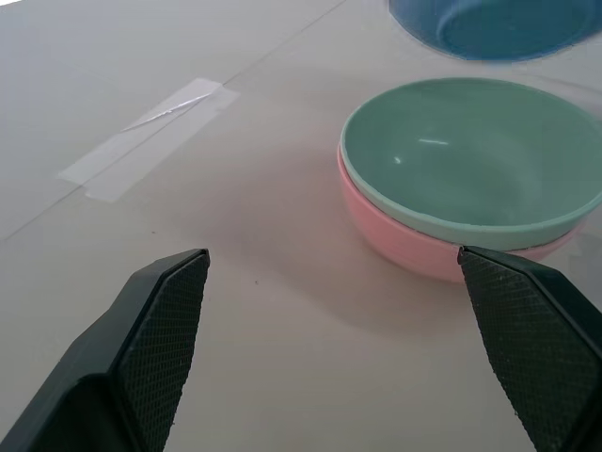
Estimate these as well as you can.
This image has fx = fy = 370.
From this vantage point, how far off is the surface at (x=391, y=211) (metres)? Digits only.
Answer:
0.167
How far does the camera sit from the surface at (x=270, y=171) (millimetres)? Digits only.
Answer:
285
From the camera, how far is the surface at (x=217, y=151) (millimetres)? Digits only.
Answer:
304
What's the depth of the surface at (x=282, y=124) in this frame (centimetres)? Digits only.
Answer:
32.9
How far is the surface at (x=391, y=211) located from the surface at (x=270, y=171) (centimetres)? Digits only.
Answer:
13.9
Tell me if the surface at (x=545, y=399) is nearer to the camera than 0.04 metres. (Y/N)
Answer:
N
